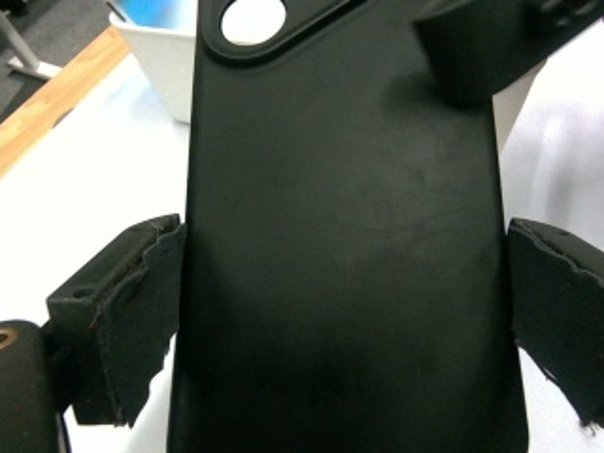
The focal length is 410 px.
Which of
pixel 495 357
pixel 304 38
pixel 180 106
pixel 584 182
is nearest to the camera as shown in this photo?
pixel 495 357

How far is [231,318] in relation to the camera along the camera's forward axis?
9.7cm

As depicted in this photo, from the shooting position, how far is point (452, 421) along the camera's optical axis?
89 mm

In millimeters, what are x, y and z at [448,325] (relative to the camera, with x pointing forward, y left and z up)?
(91, -32, -22)

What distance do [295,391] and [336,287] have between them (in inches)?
1.00

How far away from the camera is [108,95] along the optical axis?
393 mm

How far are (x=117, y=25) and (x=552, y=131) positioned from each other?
12.27 inches

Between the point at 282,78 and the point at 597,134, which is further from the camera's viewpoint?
the point at 597,134

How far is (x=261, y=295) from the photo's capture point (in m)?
0.097

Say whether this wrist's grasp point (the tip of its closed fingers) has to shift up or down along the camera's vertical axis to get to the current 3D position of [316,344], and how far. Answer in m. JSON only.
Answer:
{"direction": "down", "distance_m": 0.020}

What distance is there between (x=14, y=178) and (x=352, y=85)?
356mm

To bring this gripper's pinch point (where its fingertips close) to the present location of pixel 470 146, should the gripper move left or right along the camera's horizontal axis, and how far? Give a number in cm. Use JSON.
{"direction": "right", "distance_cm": 3.0}

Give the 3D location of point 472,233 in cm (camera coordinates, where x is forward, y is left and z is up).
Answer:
(9.2, -3.8, -0.1)

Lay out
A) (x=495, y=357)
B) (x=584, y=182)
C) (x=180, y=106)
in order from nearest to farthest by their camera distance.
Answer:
1. (x=495, y=357)
2. (x=584, y=182)
3. (x=180, y=106)

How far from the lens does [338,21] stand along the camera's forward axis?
0.377ft

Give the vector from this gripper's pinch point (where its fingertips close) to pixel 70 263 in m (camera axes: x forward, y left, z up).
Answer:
(0.177, 0.174, -0.018)

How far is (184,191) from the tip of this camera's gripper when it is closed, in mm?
229

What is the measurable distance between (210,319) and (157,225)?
25 millimetres

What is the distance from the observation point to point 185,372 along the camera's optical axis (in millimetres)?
96

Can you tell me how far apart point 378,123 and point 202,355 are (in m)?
0.070

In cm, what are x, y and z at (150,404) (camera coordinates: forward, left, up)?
(22.8, 8.5, -10.0)

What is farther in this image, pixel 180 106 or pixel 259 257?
pixel 180 106

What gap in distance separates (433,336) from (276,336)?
0.035m

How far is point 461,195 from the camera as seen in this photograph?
0.308 ft

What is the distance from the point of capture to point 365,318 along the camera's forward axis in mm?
94

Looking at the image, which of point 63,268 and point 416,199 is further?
point 63,268

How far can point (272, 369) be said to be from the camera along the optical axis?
9.4cm
